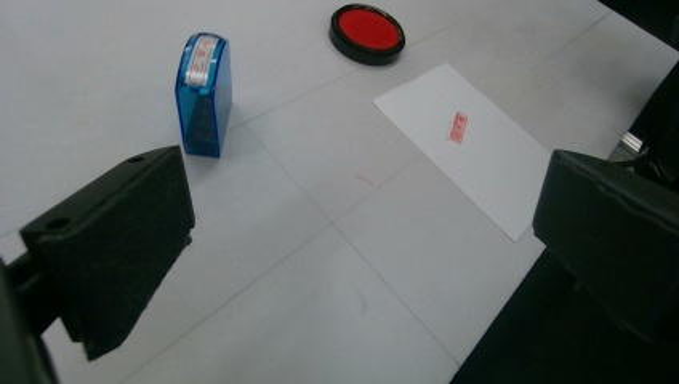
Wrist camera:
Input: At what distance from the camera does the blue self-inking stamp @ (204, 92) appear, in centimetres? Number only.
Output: 17.5
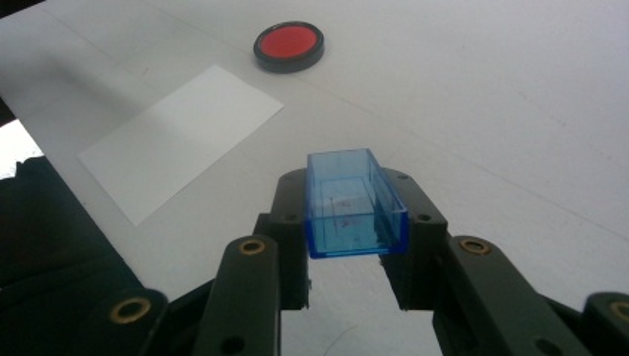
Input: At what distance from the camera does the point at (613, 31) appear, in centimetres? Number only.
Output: 28.3
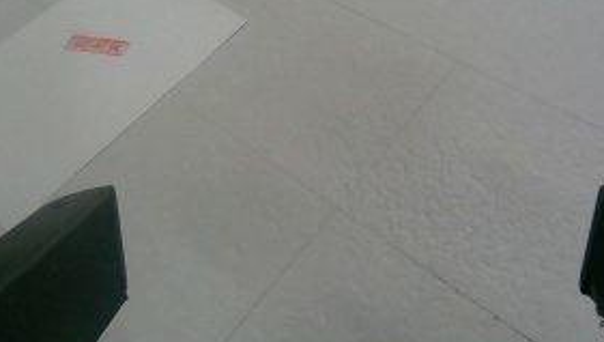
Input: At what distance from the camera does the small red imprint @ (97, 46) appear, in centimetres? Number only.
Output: 24.6
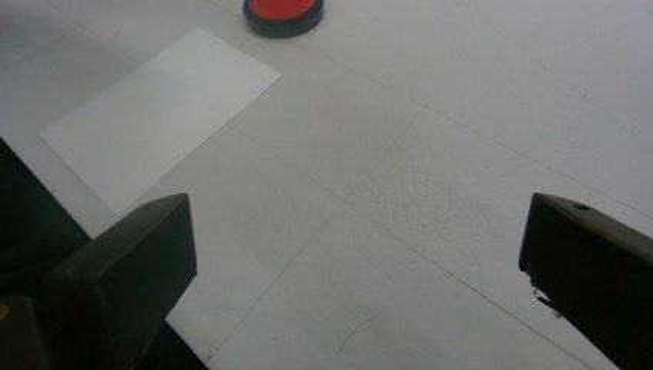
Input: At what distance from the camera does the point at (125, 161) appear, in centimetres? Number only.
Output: 22.2
